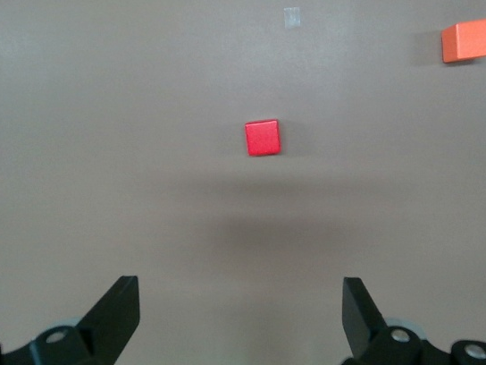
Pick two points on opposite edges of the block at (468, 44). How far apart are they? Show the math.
Physical span ≈ 5.1 cm
Edge pixels: (465, 21), (470, 58)
Span in pixels = sqrt((470 - 465)^2 + (58 - 21)^2) = 37 px
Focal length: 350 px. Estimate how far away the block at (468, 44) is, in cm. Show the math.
Depth = focal length * physical span / span in pixels = 350 * 5.1 / 37 = 48.2 cm
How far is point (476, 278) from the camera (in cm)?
57.8
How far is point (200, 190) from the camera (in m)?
0.589
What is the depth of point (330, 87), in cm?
54.8
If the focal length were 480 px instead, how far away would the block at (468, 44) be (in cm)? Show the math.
Depth = focal length * physical span / span in pixels = 480 * 5.1 / 37 = 66.2 cm
